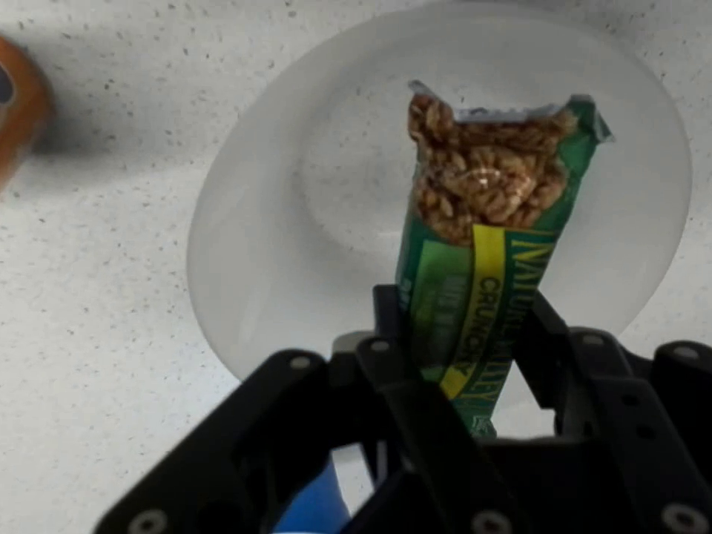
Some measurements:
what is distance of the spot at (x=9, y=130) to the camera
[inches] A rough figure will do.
8 in
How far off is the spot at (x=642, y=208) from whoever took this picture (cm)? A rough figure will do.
23 cm
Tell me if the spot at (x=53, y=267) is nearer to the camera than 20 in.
yep
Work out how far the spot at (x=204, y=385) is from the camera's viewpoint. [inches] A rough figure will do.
14 in
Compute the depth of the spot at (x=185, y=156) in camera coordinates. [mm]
265 mm
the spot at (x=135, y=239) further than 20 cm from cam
yep
